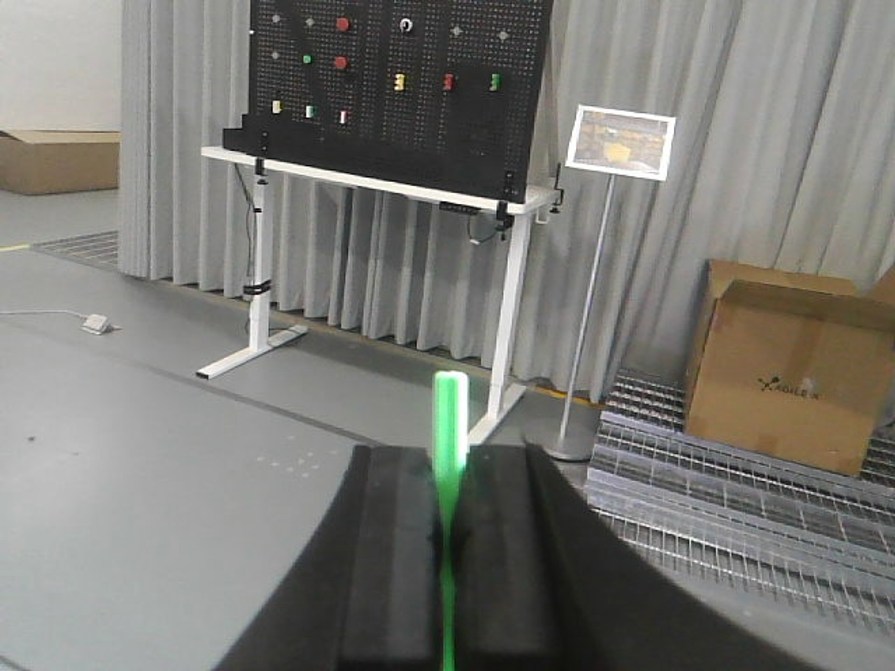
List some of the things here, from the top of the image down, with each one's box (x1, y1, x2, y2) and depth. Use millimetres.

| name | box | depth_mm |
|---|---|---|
| gray curtain | [120, 0, 895, 398] | 2412 |
| black pegboard | [224, 0, 552, 203] | 2040 |
| sign stand | [526, 106, 675, 461] | 2058 |
| white standing desk | [197, 147, 557, 445] | 2637 |
| metal grate | [31, 231, 117, 270] | 3954 |
| brown cardboard box | [685, 260, 895, 475] | 1990 |
| white power adapter | [81, 313, 113, 336] | 2940 |
| metal grate | [585, 373, 895, 637] | 1821 |

